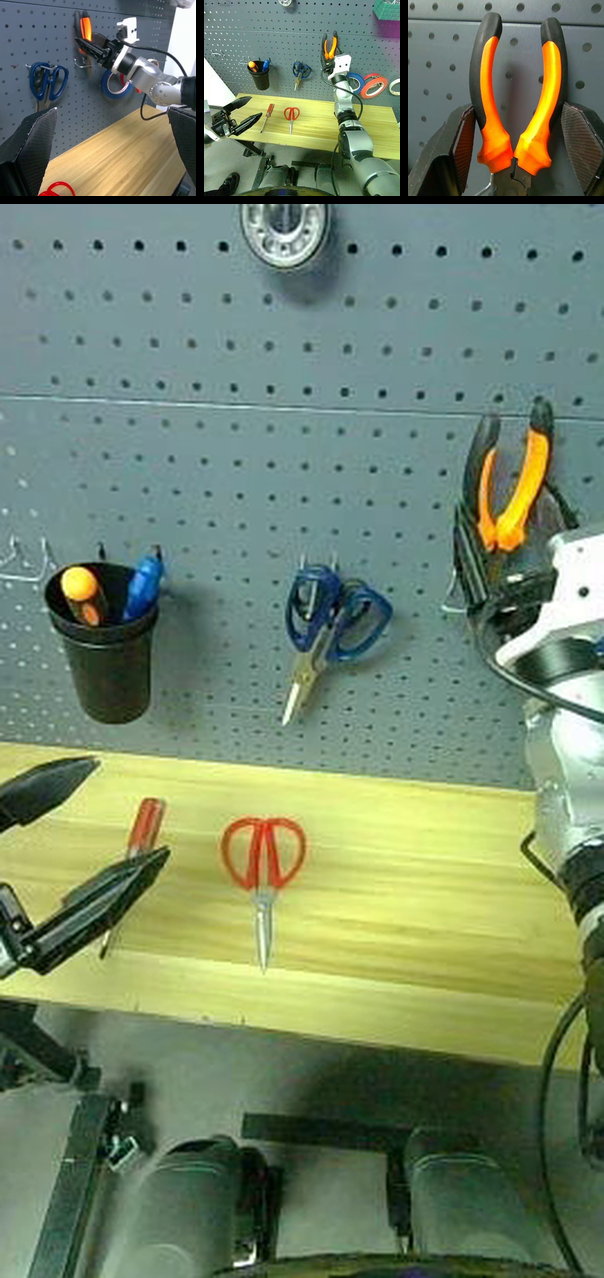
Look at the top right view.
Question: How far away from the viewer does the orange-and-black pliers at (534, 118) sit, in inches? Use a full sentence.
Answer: The orange-and-black pliers at (534, 118) is at a depth of 3.5 in.

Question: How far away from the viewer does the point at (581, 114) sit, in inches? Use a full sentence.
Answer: The point at (581, 114) is at a depth of 3.0 in.

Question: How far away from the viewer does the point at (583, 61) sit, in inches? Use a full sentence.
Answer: The point at (583, 61) is at a depth of 4.3 in.

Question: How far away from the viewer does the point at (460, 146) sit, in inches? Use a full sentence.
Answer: The point at (460, 146) is at a depth of 2.6 in.

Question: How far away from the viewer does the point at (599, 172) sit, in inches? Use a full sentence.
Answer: The point at (599, 172) is at a depth of 2.4 in.

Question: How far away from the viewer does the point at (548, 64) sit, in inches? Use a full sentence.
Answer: The point at (548, 64) is at a depth of 3.5 in.

